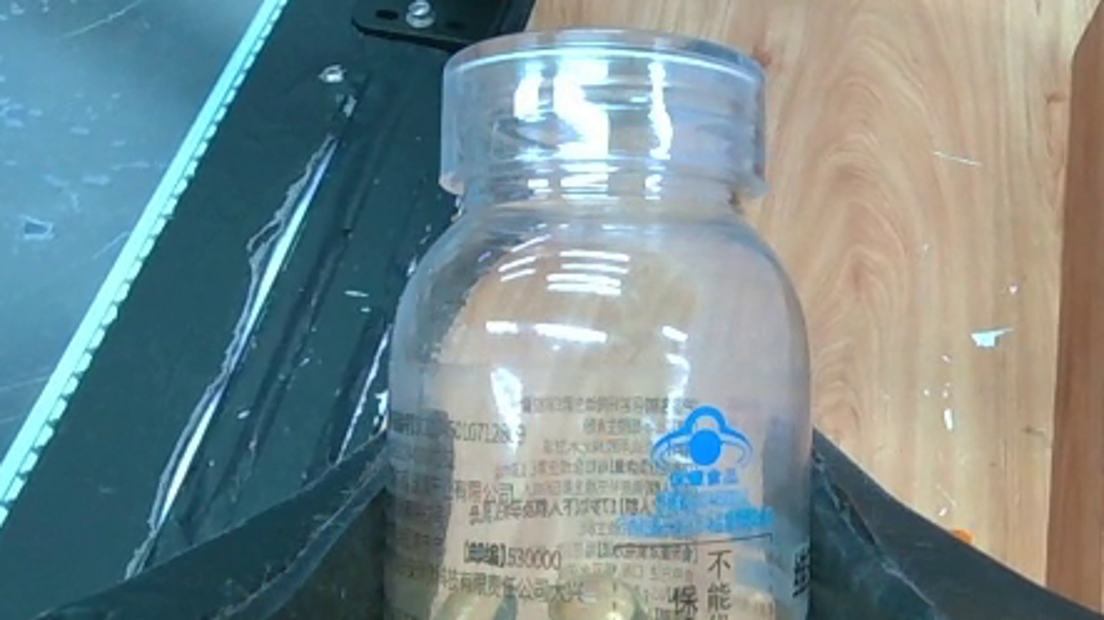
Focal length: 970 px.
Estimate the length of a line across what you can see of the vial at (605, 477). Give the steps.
Physical size ≈ 4.5 cm
Endpoints: (389, 474), (808, 480)
Apparent size = √((808 - 389)² + (480 - 474)²) = 419 px
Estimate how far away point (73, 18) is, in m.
0.460
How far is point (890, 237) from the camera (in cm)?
41.5
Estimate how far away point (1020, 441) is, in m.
0.367
